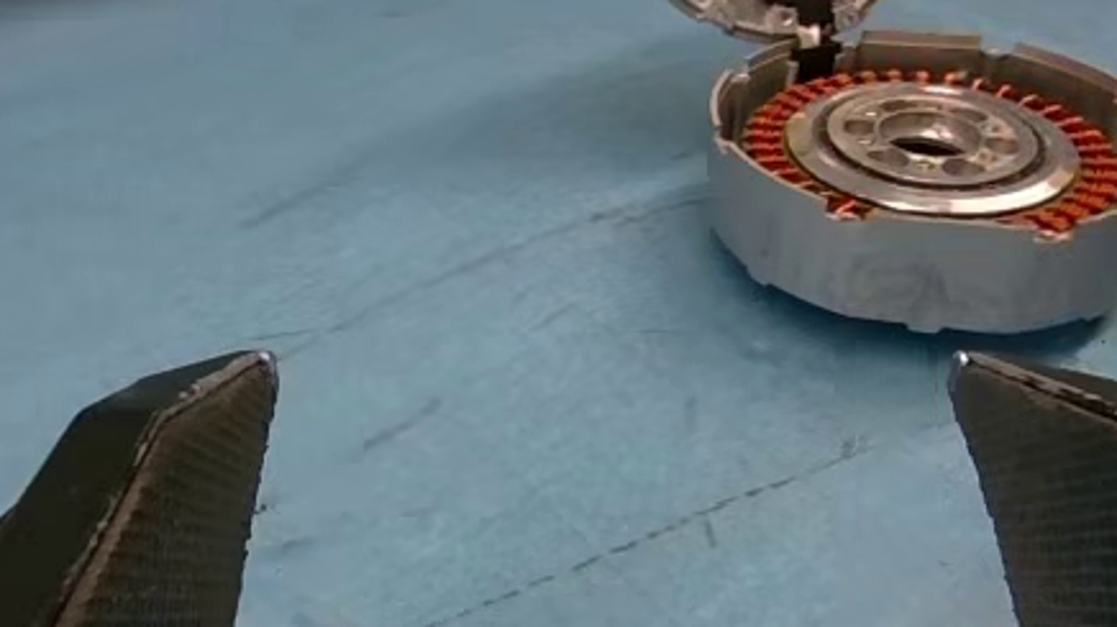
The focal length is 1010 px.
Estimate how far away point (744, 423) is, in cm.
18.5
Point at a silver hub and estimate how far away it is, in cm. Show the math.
Location: (918, 147)
Edge pixels: (787, 133), (1077, 165)
Size in pixels = √((1077 - 787)² + (165 - 133)²) = 292 px
Real size ≈ 5.8 cm
Distance from the camera = focal length · real size / size in pixels = 1010 · 5.8 / 292 = 20.1 cm
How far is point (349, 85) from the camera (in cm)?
30.9
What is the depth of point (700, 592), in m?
0.155
